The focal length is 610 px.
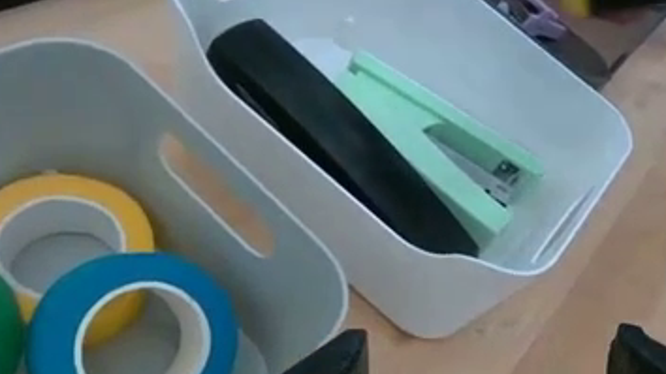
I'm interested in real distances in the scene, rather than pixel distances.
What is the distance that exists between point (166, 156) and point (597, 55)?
36.5cm

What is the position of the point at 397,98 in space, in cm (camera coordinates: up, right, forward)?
(4.6, 3.4, 32.1)

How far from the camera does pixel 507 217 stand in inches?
11.55

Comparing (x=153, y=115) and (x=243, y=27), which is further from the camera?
(x=243, y=27)

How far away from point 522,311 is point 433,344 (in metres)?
0.06

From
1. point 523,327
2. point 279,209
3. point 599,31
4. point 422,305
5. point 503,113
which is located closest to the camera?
point 279,209

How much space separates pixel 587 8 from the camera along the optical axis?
8.43 inches

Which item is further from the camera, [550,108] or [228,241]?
[550,108]

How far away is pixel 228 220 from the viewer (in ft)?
0.81

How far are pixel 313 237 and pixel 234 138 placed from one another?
0.10m

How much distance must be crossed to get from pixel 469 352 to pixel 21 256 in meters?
0.19

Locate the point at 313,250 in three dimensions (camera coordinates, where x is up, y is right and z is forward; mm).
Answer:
(-21, -6, 199)

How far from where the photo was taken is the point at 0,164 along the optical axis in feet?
0.78

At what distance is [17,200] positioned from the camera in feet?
0.78

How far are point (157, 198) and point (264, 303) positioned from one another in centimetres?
5.8

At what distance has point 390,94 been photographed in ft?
1.05

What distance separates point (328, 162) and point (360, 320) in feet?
0.24

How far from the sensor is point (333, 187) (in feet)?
0.80

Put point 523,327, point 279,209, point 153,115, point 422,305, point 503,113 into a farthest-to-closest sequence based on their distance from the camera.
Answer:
point 503,113 → point 523,327 → point 422,305 → point 153,115 → point 279,209

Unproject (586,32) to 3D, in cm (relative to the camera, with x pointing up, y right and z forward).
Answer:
(12.6, 20.5, 48.2)

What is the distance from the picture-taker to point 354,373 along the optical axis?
8.8 centimetres

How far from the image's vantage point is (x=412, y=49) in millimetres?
353

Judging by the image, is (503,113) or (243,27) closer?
(243,27)
